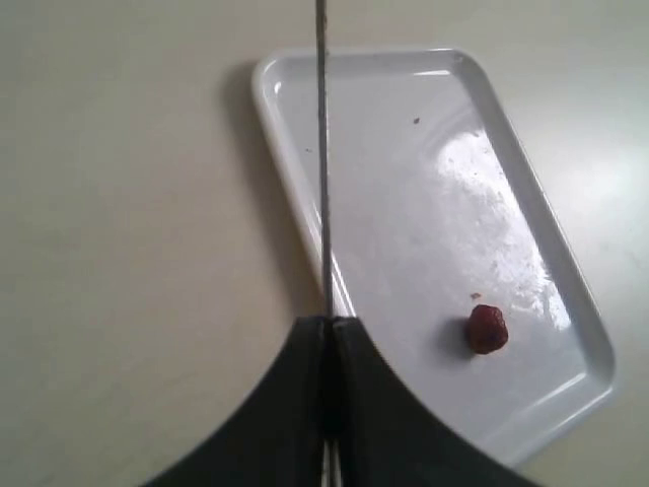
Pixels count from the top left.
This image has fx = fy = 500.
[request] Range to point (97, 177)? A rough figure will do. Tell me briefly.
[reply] About 23 cm from the camera.
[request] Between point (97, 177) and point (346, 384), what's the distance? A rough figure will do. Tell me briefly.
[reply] Around 19 cm.
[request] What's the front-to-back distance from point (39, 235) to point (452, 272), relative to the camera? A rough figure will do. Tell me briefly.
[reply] Close to 9 cm.
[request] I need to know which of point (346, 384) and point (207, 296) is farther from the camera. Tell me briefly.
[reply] Point (207, 296) is the more distant one.
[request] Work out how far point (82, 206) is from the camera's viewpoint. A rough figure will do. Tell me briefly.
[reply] 22 cm.
